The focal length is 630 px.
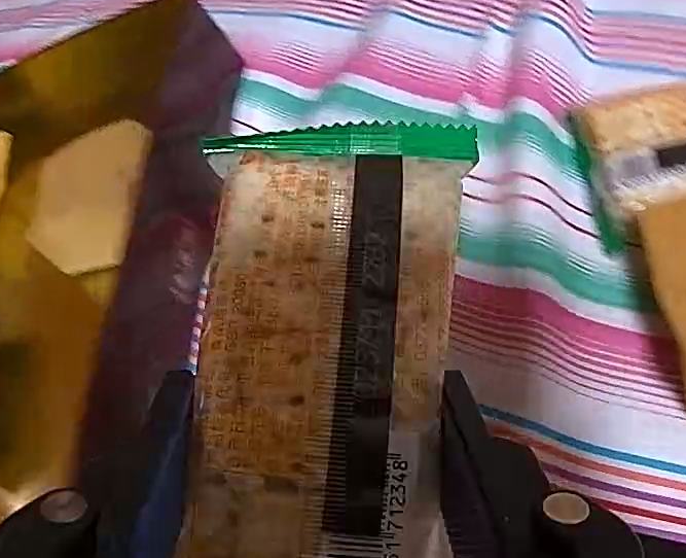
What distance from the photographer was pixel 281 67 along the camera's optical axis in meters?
0.302

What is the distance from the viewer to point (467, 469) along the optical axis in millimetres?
94

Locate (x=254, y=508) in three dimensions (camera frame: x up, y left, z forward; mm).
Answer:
(-40, 15, 104)

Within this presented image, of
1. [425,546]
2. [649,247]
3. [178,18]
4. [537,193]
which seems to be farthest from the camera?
[178,18]

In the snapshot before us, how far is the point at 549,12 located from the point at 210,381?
0.202 metres

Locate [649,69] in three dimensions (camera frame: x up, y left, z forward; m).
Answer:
(0.080, -0.124, 0.222)

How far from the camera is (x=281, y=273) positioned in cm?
11.7

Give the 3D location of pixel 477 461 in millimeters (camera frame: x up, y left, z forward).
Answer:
(-28, -21, 94)

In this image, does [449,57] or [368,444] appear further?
[449,57]

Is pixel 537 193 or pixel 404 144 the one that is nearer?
pixel 404 144

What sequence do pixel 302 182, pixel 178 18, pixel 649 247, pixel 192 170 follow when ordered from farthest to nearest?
1. pixel 178 18
2. pixel 192 170
3. pixel 649 247
4. pixel 302 182

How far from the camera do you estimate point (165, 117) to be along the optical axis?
23.5 cm

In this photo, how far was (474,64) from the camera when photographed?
24.9 cm

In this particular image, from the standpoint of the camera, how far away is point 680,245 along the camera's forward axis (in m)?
0.164

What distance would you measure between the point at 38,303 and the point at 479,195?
21.7cm

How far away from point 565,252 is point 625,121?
0.166 ft

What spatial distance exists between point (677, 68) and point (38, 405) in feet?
1.008

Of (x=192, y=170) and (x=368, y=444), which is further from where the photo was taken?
(x=192, y=170)

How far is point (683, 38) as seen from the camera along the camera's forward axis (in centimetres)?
22.1

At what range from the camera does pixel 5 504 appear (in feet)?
0.788

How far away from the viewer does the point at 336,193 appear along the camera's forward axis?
0.401 feet

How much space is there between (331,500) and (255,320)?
35 mm

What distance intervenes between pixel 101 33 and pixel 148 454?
28.1 centimetres
